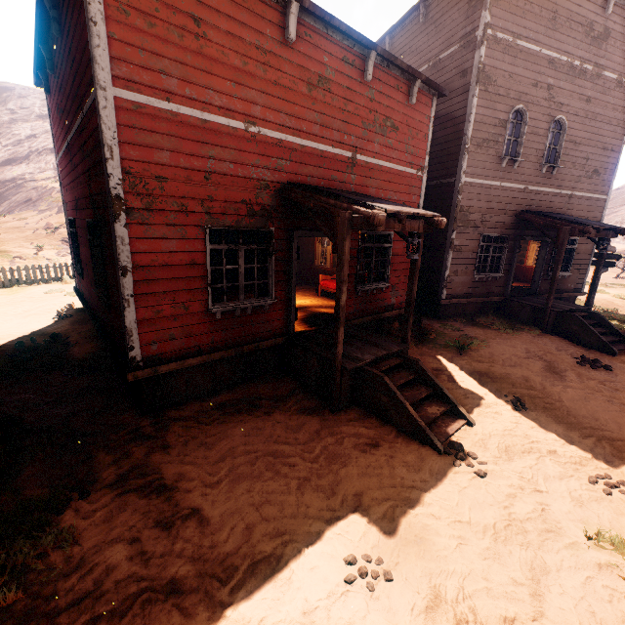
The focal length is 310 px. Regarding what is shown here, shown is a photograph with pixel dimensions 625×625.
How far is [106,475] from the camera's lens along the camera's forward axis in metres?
4.21

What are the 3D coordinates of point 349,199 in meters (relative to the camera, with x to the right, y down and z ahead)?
(0.59, -1.82, 5.05)

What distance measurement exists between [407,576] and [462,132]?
11419mm

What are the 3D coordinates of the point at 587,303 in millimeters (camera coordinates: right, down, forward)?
(9972, -337, 11336)

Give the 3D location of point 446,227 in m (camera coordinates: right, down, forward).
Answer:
(4.61, -2.94, 10.73)

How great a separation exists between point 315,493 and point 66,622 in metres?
2.58

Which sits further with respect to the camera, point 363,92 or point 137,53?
point 363,92

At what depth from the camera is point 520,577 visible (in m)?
3.15

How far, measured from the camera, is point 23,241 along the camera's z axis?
19.9 metres

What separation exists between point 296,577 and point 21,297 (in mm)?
15034

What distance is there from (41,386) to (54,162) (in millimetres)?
43267

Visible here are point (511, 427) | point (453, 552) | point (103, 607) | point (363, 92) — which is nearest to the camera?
point (103, 607)

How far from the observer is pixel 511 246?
11688 millimetres

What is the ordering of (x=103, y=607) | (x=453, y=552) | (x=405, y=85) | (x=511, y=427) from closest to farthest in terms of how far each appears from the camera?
(x=103, y=607), (x=453, y=552), (x=511, y=427), (x=405, y=85)

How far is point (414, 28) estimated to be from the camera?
38.2ft

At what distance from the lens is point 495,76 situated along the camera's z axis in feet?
31.4

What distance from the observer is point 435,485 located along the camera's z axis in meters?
4.29

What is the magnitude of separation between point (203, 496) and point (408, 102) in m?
9.50

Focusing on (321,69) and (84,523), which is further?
(321,69)

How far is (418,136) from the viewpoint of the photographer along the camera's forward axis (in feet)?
28.0

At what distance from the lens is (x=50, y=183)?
32.3 metres

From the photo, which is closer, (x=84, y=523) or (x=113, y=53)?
(x=84, y=523)

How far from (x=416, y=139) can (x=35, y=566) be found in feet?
34.8
